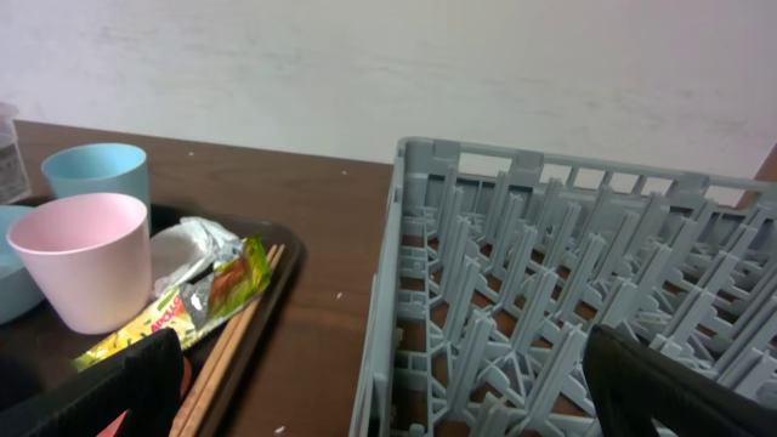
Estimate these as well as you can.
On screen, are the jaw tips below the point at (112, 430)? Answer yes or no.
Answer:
No.
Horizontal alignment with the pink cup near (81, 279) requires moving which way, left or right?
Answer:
Easy: left.
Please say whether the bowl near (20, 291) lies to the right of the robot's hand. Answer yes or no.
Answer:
no
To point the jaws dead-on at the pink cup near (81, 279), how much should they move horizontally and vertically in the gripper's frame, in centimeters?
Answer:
Go 19.4 centimeters left and 6.9 centimeters down.
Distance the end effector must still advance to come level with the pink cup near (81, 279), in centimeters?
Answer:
It's 13.7 centimeters.
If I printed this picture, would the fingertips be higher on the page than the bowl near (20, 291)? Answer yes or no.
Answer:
No.
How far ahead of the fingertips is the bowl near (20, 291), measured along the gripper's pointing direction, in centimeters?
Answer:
Something like 15.4 centimeters.
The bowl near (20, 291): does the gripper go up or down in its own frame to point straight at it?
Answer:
Move the gripper down.
